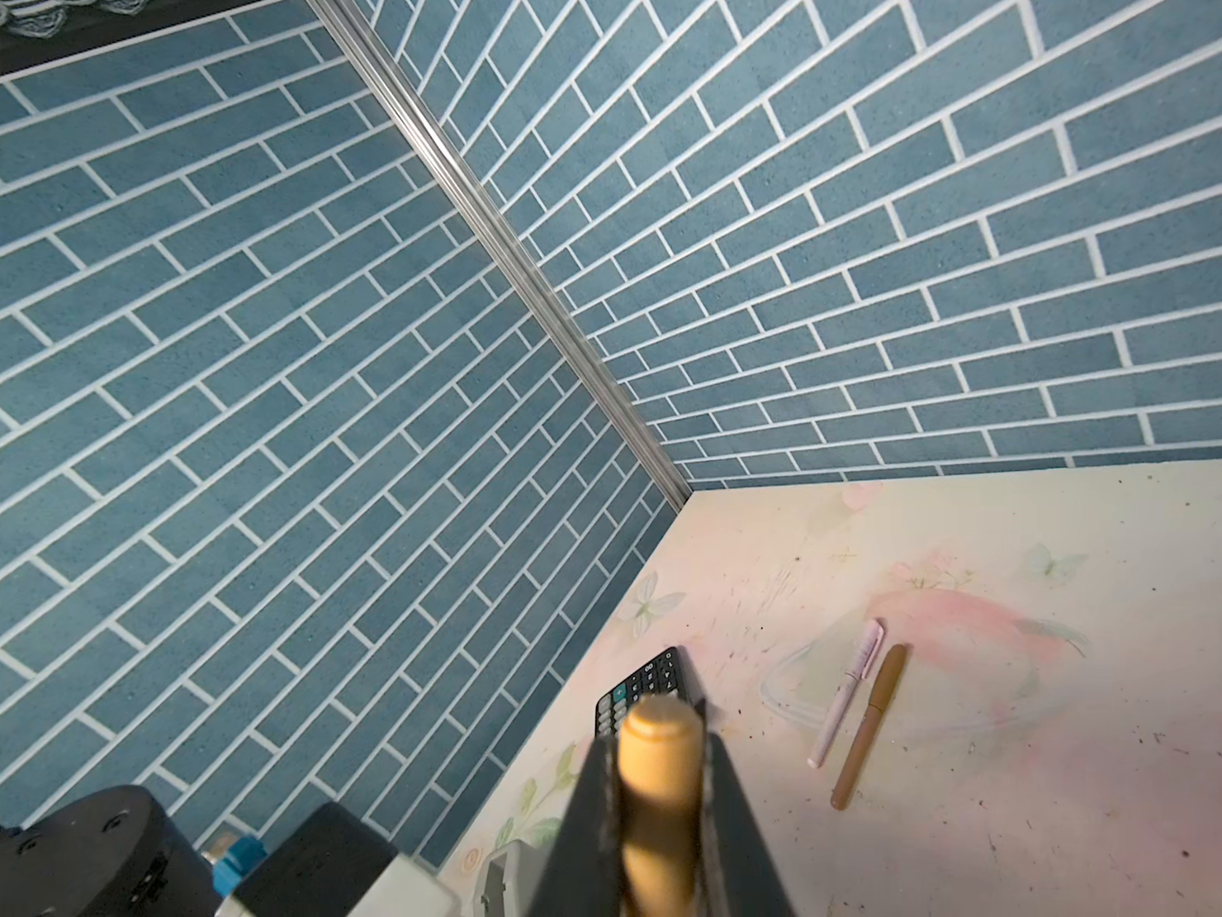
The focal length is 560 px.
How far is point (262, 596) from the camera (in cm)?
60.3
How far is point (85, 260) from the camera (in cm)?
53.8
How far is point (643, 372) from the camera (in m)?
0.84
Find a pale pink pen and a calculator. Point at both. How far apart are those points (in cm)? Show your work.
Pale pink pen: at (870, 639), depth: about 52.0 cm
Calculator: at (655, 677), depth: about 63.6 cm
Difference across the image: about 21.3 cm
Depth difference = 63.6 - 52.0 = 11.6 cm
Total distance = sqrt(difference across the image^2 + depth difference^2) = sqrt(21.3^2 + 11.6^2) = 24.3 cm
